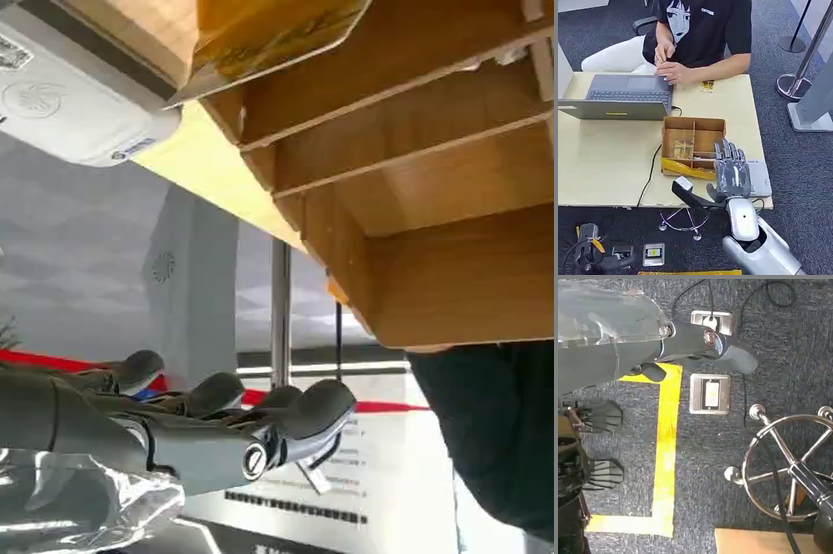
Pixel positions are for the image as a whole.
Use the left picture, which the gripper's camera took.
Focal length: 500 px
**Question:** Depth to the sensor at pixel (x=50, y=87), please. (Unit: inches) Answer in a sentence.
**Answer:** The depth is 9.0in.

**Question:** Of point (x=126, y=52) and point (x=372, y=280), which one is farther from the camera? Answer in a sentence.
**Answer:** Point (x=372, y=280) is further.

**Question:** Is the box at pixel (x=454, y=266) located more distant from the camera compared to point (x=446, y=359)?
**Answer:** no

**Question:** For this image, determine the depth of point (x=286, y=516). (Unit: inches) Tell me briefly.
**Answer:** 209.6in or so.

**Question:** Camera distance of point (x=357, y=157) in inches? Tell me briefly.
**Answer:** Estimated at 7.4in.

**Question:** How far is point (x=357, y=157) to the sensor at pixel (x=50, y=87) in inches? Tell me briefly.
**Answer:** roughly 5.9in

